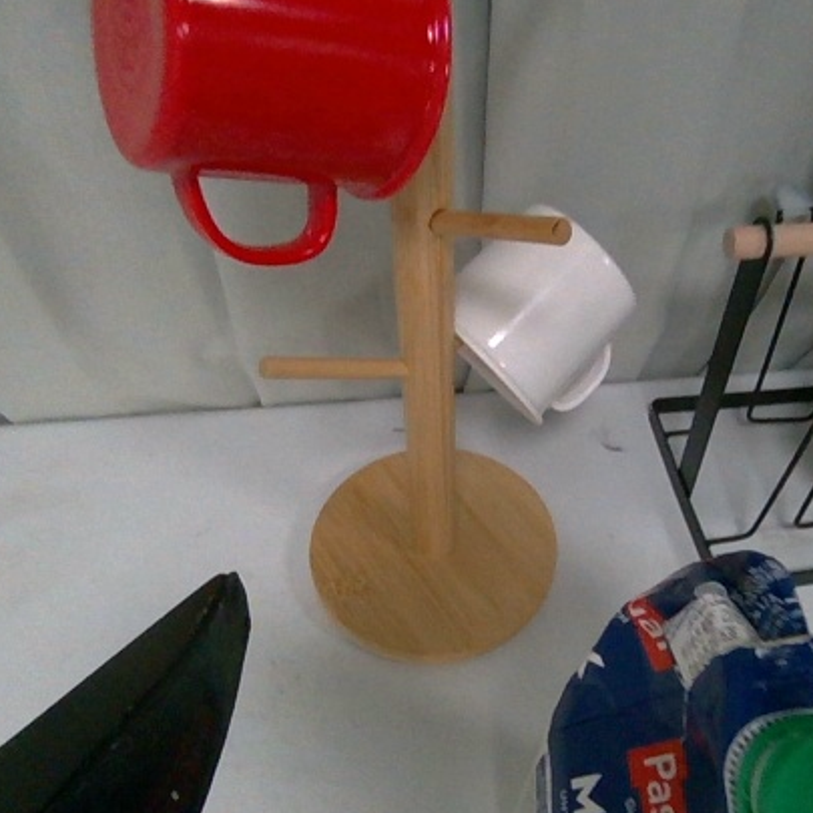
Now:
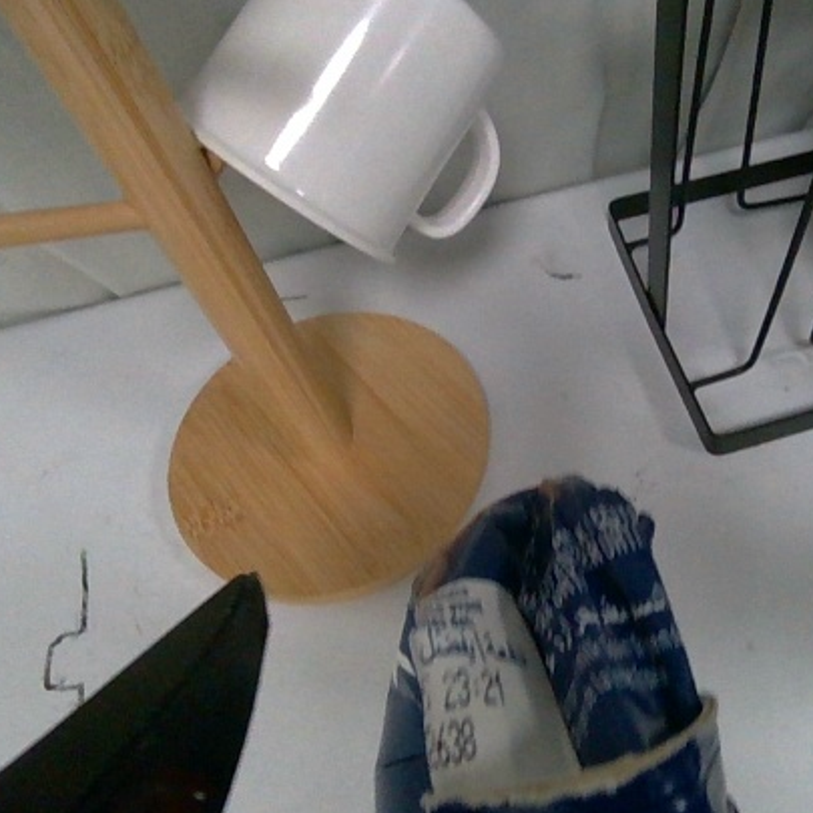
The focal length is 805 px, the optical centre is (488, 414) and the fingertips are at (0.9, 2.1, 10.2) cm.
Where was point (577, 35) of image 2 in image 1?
[658, 288]
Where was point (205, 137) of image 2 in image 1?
[455, 327]
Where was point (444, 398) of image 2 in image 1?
[526, 524]
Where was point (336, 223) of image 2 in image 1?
[522, 394]
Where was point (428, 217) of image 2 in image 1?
[558, 396]
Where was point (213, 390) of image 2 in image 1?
[347, 491]
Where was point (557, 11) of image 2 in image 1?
[650, 272]
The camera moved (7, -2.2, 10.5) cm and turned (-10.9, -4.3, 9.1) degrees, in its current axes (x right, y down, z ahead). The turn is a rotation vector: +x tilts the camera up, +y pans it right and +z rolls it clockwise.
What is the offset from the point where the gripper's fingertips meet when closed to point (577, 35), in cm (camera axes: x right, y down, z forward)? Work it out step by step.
In image 1: (658, 288)
Lens distortion: small
With the camera's turn undone = (658, 288) rotated by (10.9, 4.3, -9.1) degrees = (697, 88)
Parallax in x = 697 - 577 = 120 px
Pixels from centre = 697 - 488 = 209 px
Depth = (focal length * move right - pixels from centre * move ahead) / parallax = (805 * 7 - 209 * 10.5) / 120 = (5635 - 2194.5) / 120 = 3440.5 / 120 = 28.7 cm
Right of the camera = (x - centre x) * depth / focal length = (577 - 488) * 28.7 / 805 = 3.2 cm
Down from the camera = (y - centre y) * depth / focal length = (35 - 414) * 28.7 / 805 = -13.5 cm
Offset = (right, down, depth) - fingertips = (3.2, -13.5, 28.7) - (0.9, 2.1, 10.2) = (2.3, -15.6, 18.5) cm
If I closed now, would that point be between the fingertips? no
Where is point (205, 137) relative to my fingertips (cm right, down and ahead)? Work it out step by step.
In image 1: (455, 327)
Lens distortion: small
With the camera's turn undone = (455, 327) rotated by (10.9, 4.3, -9.1) degrees = (489, 169)
Parallax in x = 489 - 205 = 284 px
Pixels from centre = 489 - 488 = 1 px
Depth = (focal length * move right - pixels from centre * move ahead) / parallax = (805 * 7 - 1 * 10.5) / 284 = (5635 - 10.5) / 284 = 5624.5 / 284 = 19.8 cm
Right of the camera = (x - centre x) * depth / focal length = (205 - 488) * 19.8 / 805 = -7.0 cm
Down from the camera = (y - centre y) * depth / focal length = (137 - 414) * 19.8 / 805 = -6.8 cm
Offset = (right, down, depth) - fingertips = (-7.0, -6.8, 19.8) - (0.9, 2.1, 10.2) = (-7.9, -8.9, 9.6) cm
If I closed now, would that point be between the fingertips? no
